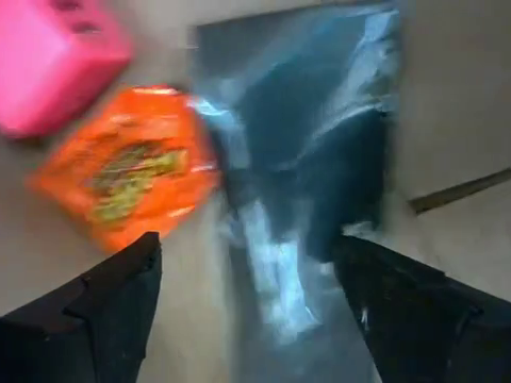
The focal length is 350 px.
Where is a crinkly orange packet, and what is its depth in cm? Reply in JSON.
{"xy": [128, 165], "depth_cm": 13.5}
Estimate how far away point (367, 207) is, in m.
0.114
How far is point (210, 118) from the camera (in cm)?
11.7
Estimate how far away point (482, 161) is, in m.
0.105
